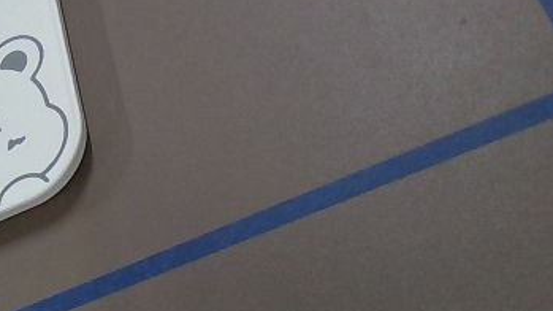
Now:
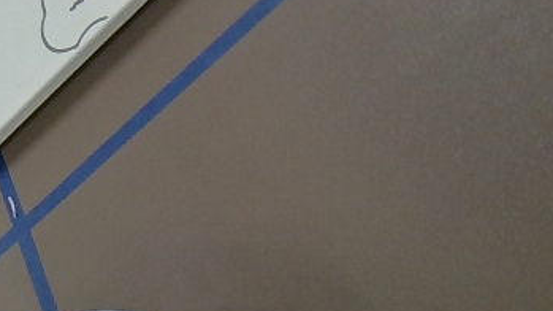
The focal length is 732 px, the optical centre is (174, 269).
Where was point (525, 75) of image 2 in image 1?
out of view
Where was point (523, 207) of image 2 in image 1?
out of view
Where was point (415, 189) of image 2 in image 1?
out of view
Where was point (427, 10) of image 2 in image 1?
out of view
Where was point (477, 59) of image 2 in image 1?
out of view
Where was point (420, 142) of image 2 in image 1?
out of view
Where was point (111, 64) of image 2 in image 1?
out of view
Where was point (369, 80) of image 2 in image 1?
out of view
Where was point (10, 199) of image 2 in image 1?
out of view
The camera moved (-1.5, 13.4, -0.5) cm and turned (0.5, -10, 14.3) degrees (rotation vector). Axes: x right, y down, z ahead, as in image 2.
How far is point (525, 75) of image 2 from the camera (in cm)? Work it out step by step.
Match in image 1: out of view, so can't triangulate
Depth by eye ≈ 26.4 cm
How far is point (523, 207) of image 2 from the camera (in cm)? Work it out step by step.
Match in image 1: out of view, so can't triangulate
Depth by eye ≈ 25.6 cm
